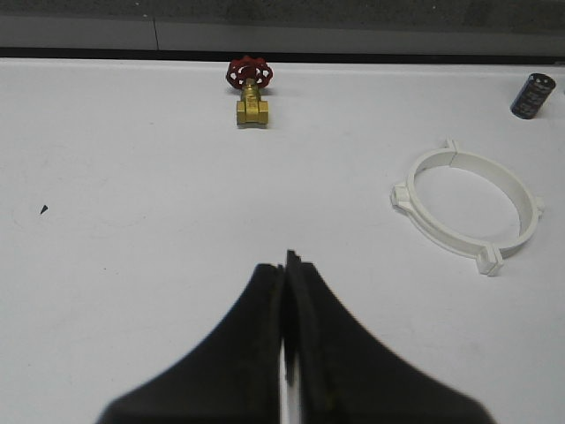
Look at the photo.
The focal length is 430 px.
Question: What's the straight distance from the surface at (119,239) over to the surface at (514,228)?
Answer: ~0.357 metres.

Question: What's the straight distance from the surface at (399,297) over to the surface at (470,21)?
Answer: ~0.380 metres.

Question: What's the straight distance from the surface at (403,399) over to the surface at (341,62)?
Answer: ~0.548 metres.

